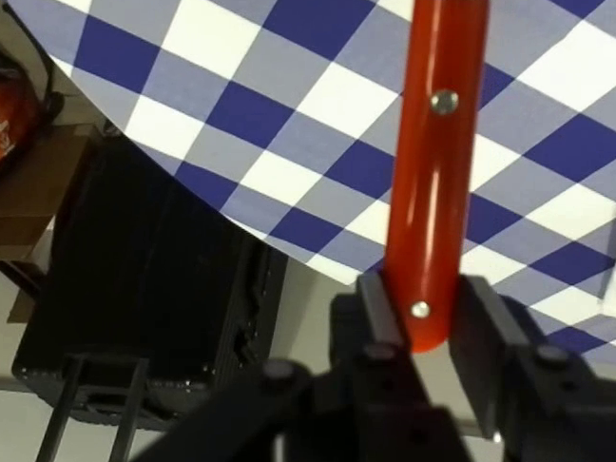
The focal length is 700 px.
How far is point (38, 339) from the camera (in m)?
1.24
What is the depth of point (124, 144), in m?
1.37
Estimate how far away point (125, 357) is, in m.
1.17
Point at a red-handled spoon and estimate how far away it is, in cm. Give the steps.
Location: (437, 148)
Endpoints: (400, 121), (475, 129)
Size in pixels = √((475 - 400)² + (129 - 121)²) = 75 px
True size ≈ 1.6 cm
Depth = focal length × true size / size in pixels = 700 × 1.6 / 75 = 14.9 cm
